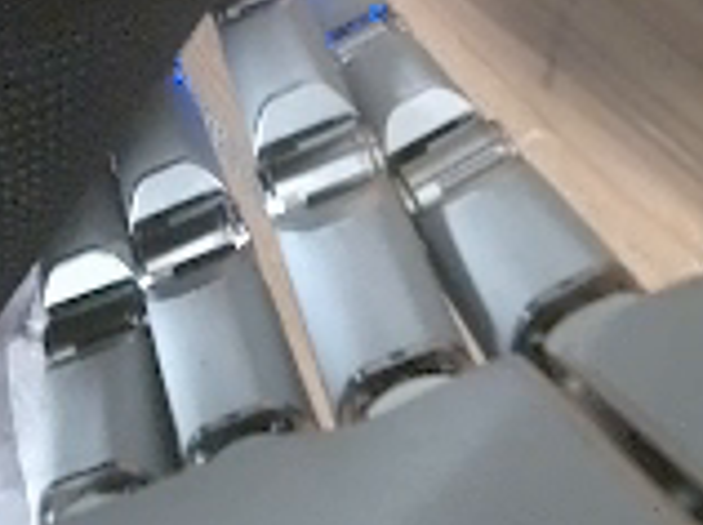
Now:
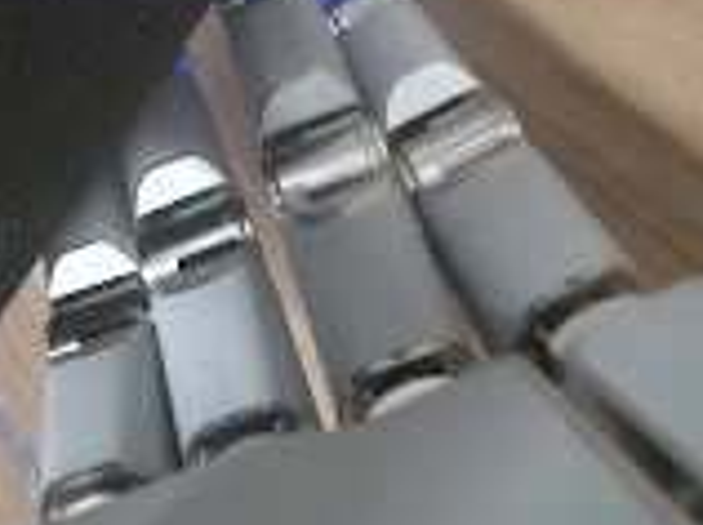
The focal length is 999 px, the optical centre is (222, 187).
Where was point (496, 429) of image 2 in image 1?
moved
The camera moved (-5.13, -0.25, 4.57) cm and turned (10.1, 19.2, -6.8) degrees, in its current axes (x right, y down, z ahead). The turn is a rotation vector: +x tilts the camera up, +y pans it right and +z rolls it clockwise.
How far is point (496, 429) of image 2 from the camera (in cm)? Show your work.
In image 1: it moved, so can't triangulate
Estimated depth ≈ 6.9 cm
